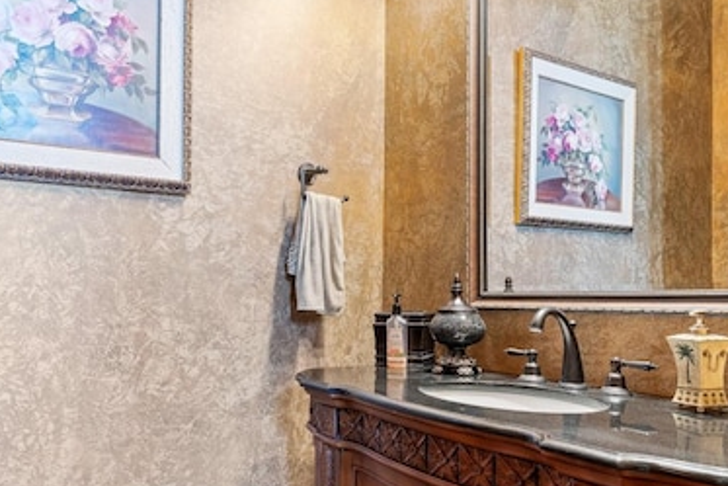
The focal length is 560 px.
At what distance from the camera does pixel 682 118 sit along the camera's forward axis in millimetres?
1427

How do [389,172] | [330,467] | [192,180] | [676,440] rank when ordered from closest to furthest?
1. [676,440]
2. [330,467]
3. [192,180]
4. [389,172]

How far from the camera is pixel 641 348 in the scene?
4.66 ft

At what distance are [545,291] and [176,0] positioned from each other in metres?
1.38

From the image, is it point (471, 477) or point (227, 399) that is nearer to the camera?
point (471, 477)

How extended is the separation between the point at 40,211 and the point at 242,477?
3.33 feet

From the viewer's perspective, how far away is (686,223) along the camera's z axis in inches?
54.8

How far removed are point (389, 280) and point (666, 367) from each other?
962 millimetres

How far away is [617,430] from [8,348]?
141 cm

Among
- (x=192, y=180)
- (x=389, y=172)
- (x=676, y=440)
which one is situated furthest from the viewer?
(x=389, y=172)

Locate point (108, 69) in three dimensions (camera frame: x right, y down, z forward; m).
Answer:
(-0.73, -0.49, 1.58)

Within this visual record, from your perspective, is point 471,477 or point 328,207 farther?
point 328,207

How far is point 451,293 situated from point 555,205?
39cm

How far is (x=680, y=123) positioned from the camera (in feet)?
4.70

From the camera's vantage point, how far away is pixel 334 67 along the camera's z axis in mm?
2078

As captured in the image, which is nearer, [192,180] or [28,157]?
[28,157]

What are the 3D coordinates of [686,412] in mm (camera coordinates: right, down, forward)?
(616, 337, 1164)

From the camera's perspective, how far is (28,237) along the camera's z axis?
1.42 m

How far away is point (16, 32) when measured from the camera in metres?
1.44

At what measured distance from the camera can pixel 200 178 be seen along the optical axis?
1720 mm

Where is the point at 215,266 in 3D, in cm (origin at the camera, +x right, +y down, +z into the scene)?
(-47, 8, 173)

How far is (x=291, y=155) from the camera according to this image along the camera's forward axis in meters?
1.93

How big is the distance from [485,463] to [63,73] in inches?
56.9
